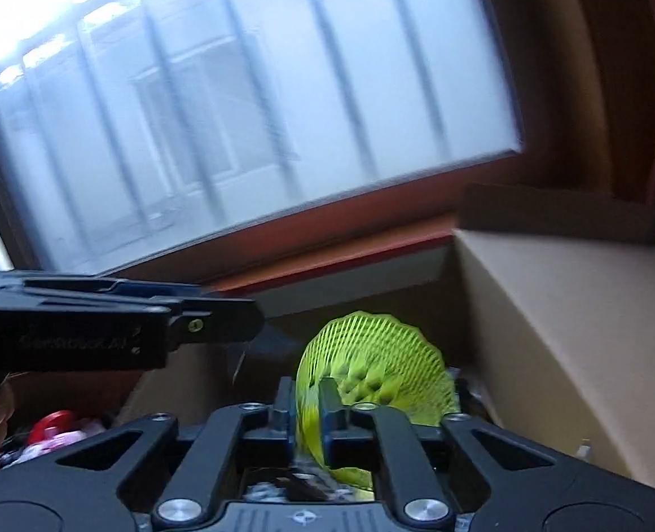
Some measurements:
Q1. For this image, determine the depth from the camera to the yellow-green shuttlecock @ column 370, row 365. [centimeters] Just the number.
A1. 14.0

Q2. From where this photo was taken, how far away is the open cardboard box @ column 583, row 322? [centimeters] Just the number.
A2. 18.4

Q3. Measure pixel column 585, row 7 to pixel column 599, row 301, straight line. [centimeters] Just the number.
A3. 30.8

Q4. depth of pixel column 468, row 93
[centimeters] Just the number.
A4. 56.1

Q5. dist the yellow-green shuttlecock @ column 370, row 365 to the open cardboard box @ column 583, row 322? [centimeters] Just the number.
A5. 12.3

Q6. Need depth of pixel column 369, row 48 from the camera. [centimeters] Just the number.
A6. 53.7

